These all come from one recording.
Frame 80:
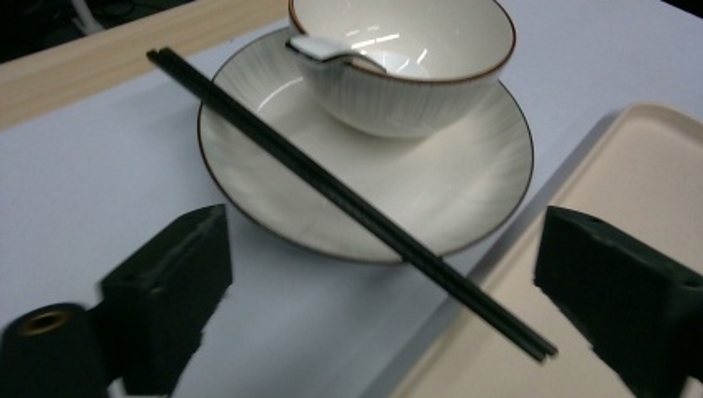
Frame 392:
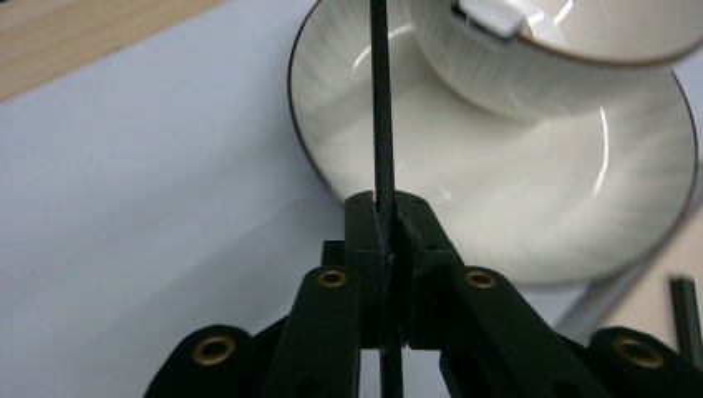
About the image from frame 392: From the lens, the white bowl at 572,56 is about 110 mm away.
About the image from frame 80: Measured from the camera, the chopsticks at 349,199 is 153 mm away.
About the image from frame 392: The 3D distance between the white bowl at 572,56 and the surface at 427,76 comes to 85 mm.
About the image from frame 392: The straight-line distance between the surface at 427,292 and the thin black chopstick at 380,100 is 58 mm.
